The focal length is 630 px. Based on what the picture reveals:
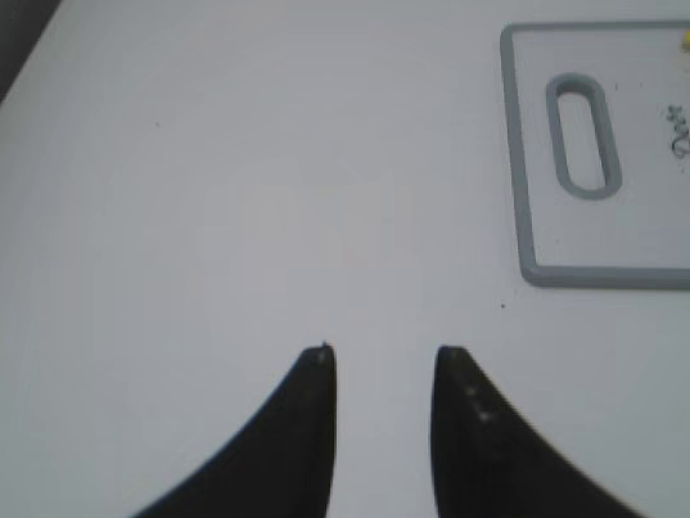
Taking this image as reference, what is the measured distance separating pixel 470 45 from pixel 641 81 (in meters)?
0.129

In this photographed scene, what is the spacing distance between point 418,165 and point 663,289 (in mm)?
172

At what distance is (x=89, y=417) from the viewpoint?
0.363 meters

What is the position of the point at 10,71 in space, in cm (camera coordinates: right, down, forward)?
(-30.1, -17.0, 58.1)

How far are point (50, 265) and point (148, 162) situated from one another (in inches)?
3.78

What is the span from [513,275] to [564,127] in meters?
0.125

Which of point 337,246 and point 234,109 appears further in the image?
point 234,109

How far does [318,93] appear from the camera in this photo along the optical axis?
0.479 metres

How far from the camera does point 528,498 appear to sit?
72mm

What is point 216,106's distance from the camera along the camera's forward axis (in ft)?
1.586

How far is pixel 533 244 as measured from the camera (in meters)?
0.381

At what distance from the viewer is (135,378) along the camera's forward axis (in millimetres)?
372

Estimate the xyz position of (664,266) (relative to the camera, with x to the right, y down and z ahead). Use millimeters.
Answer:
(187, 4, 364)

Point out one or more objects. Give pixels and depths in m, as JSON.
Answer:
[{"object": "cutting board", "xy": [625, 275], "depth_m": 0.364}]

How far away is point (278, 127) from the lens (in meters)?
0.464

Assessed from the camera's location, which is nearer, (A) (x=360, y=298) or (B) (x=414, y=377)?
(B) (x=414, y=377)

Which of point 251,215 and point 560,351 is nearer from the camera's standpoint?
point 560,351

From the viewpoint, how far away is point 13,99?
51.4 cm
